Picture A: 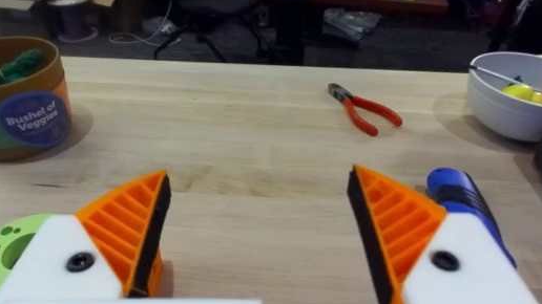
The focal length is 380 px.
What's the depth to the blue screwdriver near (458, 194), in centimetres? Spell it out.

thirty-seven centimetres

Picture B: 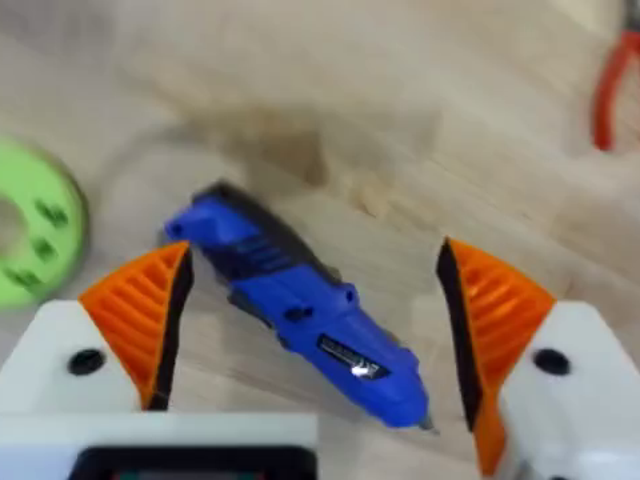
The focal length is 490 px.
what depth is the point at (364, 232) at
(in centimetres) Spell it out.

thirty-three centimetres

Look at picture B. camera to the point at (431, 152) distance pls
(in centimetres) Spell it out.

thirty-three centimetres

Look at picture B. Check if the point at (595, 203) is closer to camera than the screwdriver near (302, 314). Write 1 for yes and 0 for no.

0

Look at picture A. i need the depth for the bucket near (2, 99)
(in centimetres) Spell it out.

thirty-seven centimetres

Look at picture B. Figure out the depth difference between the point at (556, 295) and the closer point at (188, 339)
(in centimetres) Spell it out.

seven centimetres

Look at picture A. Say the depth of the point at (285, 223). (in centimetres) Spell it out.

thirty-eight centimetres

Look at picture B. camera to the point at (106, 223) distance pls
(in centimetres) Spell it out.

twenty-nine centimetres

